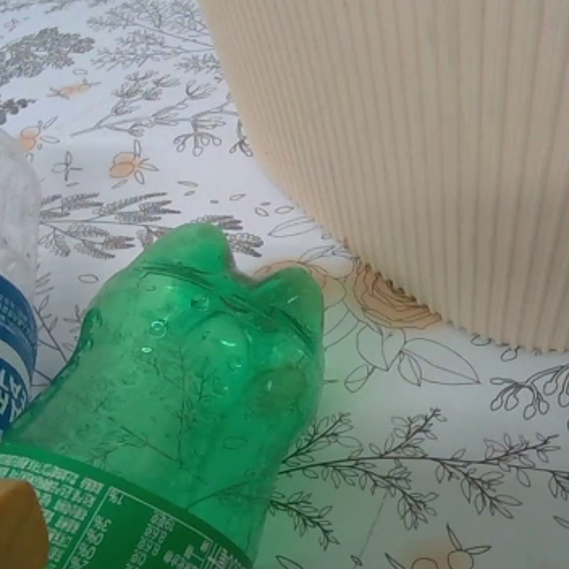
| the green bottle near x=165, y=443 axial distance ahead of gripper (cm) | 2.8 |
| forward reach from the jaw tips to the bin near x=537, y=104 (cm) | 5.9 |
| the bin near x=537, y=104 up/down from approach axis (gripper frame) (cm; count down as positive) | -4.8 |
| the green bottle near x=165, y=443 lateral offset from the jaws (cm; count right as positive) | -3.9 |
